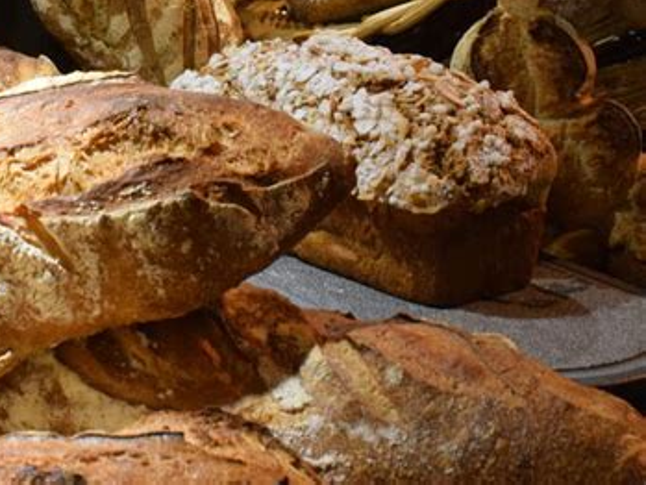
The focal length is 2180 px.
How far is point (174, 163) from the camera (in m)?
1.080
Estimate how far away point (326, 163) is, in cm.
110.2
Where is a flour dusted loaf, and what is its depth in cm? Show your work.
Location: (408, 163)
Endpoints: (245, 45), (534, 263)
Size in pixels = sqrt((534 - 245)**2 + (263 - 45)**2) = 362 px
Real size ~ 22.8 cm
Depth = focal length * real size / size in pixels = 2180 * 22.8 / 362 = 137.3 cm
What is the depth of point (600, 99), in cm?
146.3
